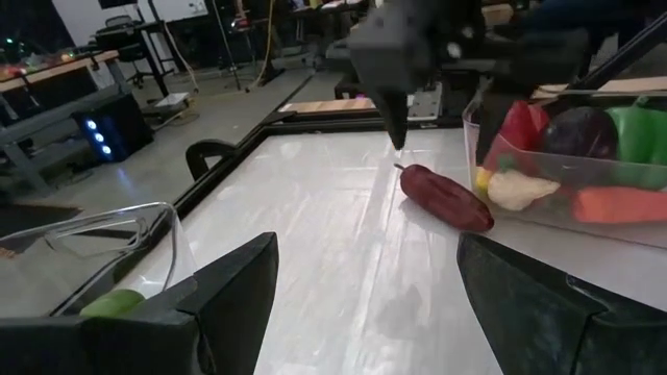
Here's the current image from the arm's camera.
the carrot at column 610, row 204 from gripper fingertips	0.285m
